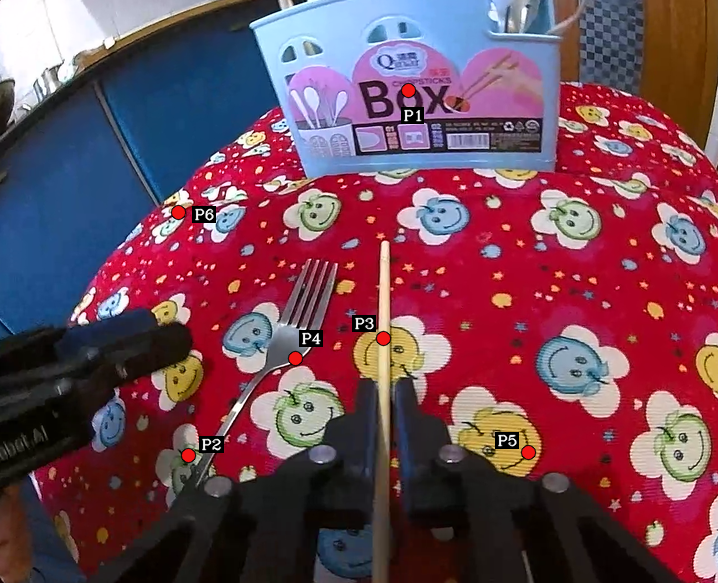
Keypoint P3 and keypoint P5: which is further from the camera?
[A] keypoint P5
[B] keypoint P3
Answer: B
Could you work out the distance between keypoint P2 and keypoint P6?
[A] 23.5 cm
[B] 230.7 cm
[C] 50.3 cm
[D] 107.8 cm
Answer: A
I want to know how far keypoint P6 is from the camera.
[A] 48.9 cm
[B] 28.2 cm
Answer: B
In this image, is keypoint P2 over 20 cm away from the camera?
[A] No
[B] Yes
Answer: A
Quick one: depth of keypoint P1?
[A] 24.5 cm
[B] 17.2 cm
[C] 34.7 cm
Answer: B
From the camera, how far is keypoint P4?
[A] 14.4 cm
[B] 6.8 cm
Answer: A
